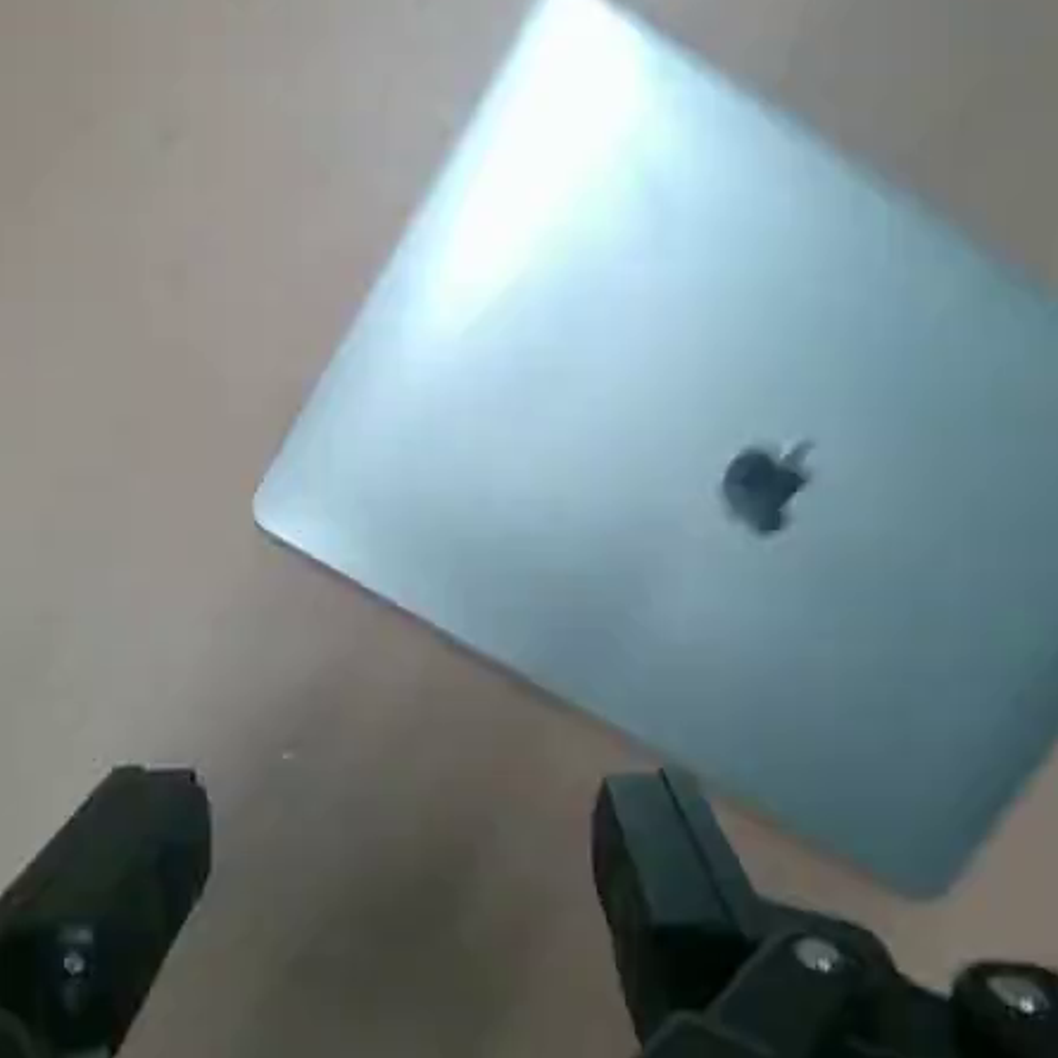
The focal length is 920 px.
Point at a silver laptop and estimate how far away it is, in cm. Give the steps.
Location: (678, 419)
Edges: (608, 722), (912, 200)
Size in pixels = sqrt((912 - 608)^2 + (722 - 200)^2) = 604 px
Real size ≈ 21.4 cm
Depth = focal length * real size / size in pixels = 920 * 21.4 / 604 = 32.6 cm
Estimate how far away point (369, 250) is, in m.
0.323
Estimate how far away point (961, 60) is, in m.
0.312
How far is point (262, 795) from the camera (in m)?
0.353
